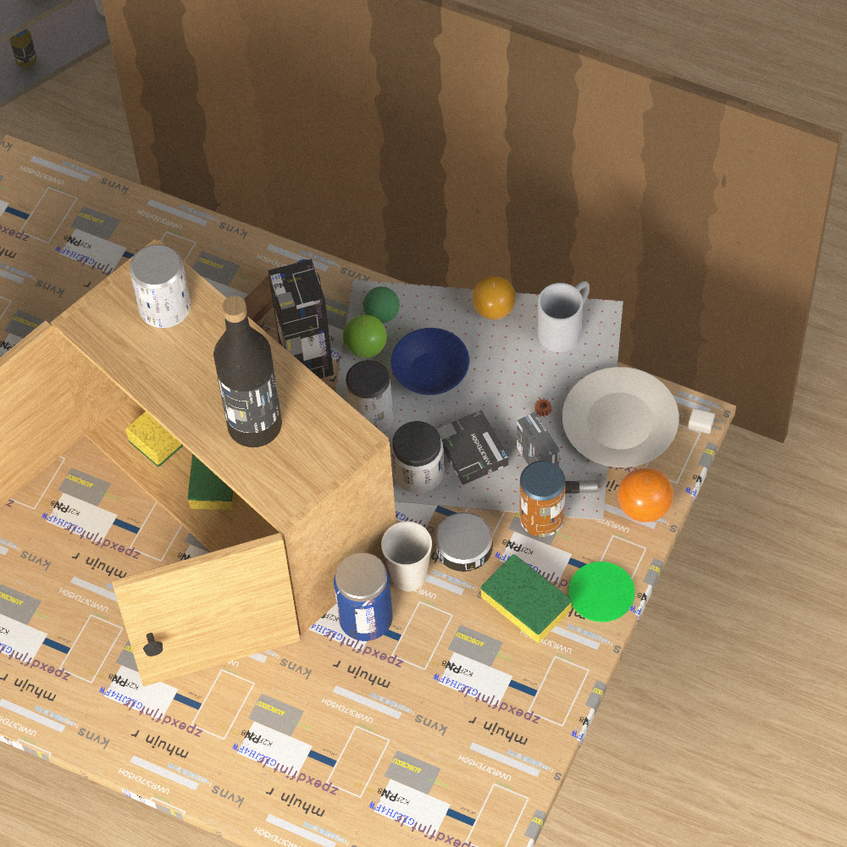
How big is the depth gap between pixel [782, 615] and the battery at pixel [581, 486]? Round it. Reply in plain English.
Around 0.6 metres, I think.
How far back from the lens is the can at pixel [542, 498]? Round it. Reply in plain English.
It's roughly 3.7 metres from the lens.
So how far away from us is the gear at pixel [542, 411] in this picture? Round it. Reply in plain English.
3.9 metres.
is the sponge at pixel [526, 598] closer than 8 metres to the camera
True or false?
true
